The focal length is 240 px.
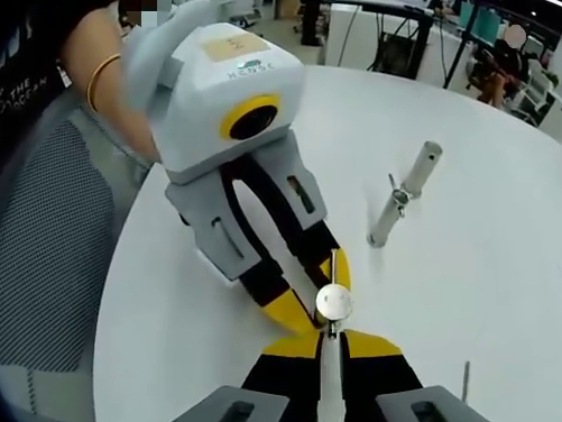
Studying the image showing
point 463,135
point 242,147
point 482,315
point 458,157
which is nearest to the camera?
point 242,147

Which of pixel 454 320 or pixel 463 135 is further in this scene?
pixel 463 135

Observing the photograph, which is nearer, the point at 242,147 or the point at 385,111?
the point at 242,147

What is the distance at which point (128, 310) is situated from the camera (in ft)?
0.570

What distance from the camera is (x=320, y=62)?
2.272 m

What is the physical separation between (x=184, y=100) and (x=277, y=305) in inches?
4.36

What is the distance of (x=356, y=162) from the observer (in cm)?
25.8

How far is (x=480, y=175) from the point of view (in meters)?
0.243

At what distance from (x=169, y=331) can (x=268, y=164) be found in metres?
0.154

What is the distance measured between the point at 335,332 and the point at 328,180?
0.167 m

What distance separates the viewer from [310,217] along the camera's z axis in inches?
5.68

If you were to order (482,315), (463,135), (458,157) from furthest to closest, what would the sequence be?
(463,135), (458,157), (482,315)

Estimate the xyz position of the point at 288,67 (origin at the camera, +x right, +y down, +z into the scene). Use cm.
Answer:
(0.1, -5.6, 8.0)

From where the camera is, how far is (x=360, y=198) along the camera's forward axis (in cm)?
22.8

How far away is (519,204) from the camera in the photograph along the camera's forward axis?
0.693ft

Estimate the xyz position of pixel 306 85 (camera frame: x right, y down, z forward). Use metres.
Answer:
(0.038, -0.220, 0.375)

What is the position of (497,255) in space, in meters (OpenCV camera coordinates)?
(0.233, 0.046, 0.175)

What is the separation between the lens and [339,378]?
136 mm

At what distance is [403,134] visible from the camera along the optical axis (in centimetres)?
29.1

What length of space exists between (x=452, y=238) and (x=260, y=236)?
0.625ft

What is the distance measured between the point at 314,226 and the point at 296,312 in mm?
53

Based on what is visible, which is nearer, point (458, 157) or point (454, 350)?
point (454, 350)

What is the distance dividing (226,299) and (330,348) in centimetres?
9.0
